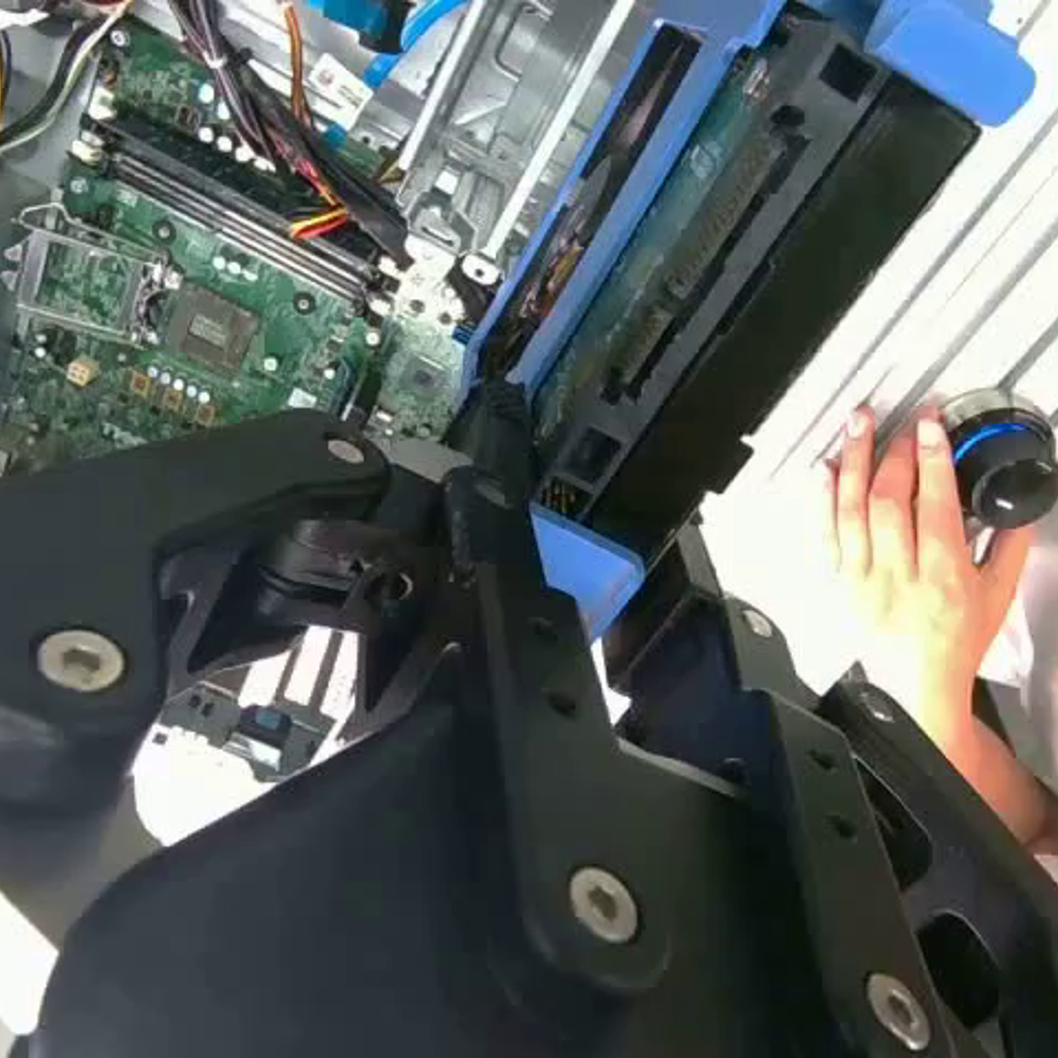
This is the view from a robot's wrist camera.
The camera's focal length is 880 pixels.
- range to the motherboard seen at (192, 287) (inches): 17.4
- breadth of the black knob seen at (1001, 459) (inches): 2.0
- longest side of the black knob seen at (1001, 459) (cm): 7.8
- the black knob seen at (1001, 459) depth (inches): 17.8
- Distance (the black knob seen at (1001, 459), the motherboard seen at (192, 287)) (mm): 425
